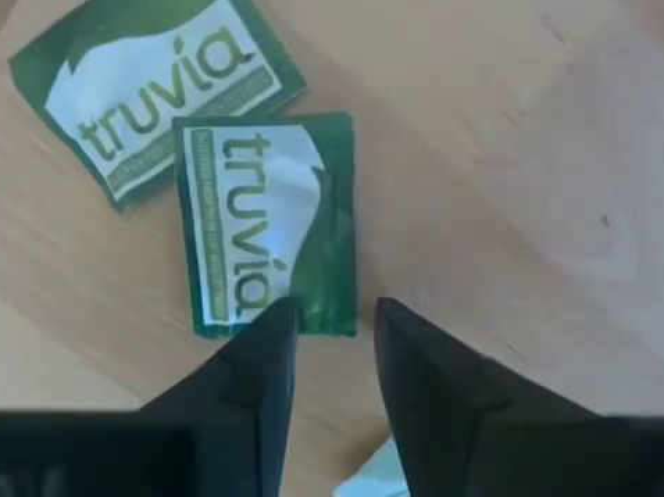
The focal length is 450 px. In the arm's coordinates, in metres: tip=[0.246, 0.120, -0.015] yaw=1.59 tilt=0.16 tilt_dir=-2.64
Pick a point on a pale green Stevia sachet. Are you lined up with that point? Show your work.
Pale green Stevia sachet: pixel (143, 60)
Where the gripper would land: (335, 322)
Error right in the picture ≈ -0.042 m
Error up in the picture ≈ 0.060 m
Picture right, in the arm's axes = (cos(yaw), sin(yaw)) = (cos(1.59), sin(1.59)) = (-0.019, 1.000)
Picture up, in the arm's axes = (-sin(yaw), cos(yaw)) = (-1.000, -0.019)
Move = error right * picture right + error up * picture up = -0.042 * (-0.019, 1.000) + 0.060 * (-1.000, -0.019) = (-0.059, -0.043) m
Goal = tip + move = (0.246, 0.120) + (-0.059, -0.043) = (0.187, 0.077) m
Length of the move = sqrt((-0.059)^2 + (-0.043)^2) = 0.073 m
Lined up (within 0.02 m)? 0.073 >= 0.02, so no
